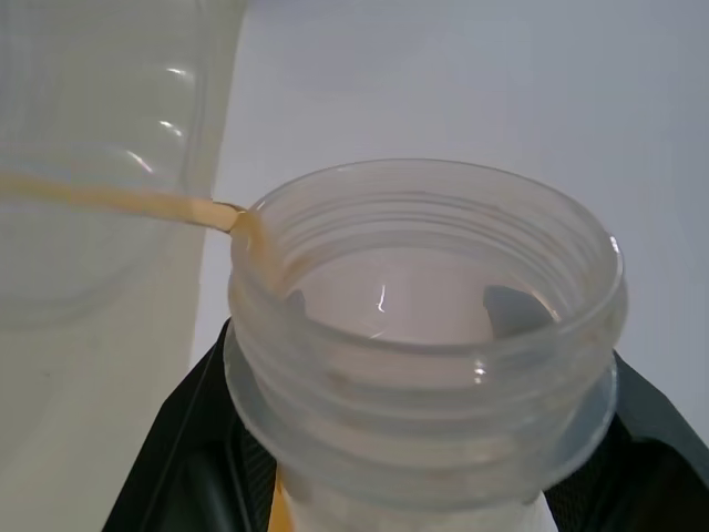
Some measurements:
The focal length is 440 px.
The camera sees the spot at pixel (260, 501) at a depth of 0.073 meters.
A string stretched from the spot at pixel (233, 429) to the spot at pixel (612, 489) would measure 0.057 meters.
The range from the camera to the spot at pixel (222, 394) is 0.066 meters.
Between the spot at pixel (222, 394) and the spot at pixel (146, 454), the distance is 0.013 meters.
